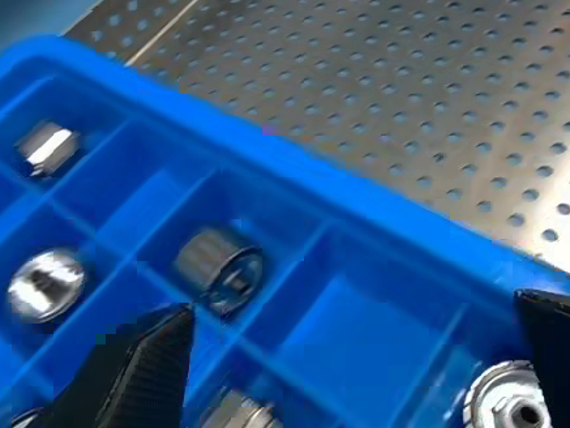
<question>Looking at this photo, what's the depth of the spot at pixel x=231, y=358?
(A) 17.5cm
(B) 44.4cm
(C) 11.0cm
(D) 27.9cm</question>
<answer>(A) 17.5cm</answer>
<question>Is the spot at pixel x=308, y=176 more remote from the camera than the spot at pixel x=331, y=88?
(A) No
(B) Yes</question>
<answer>(A) No</answer>
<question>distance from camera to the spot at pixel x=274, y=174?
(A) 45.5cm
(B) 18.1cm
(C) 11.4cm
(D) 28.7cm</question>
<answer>(B) 18.1cm</answer>
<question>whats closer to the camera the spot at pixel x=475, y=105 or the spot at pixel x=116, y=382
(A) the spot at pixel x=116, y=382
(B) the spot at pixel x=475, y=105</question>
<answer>(A) the spot at pixel x=116, y=382</answer>
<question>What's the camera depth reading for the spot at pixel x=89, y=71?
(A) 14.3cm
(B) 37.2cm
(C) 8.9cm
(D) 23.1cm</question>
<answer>(D) 23.1cm</answer>
